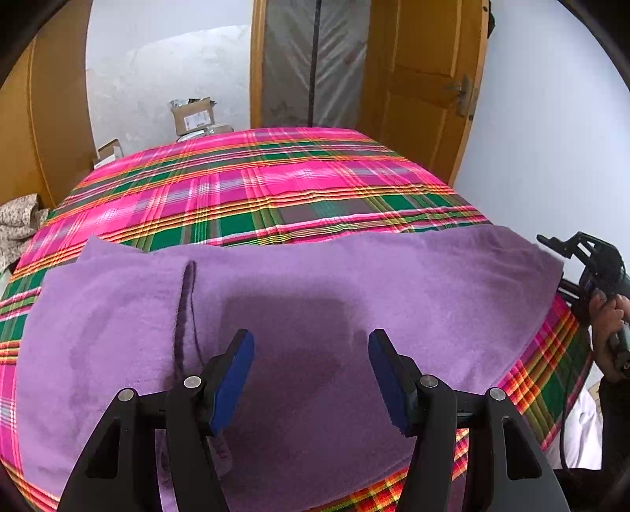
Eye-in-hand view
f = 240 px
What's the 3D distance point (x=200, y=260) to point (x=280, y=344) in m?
0.09
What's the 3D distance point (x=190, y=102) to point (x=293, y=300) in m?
1.34
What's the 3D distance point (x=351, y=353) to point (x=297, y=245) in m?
0.10
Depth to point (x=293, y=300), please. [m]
0.16
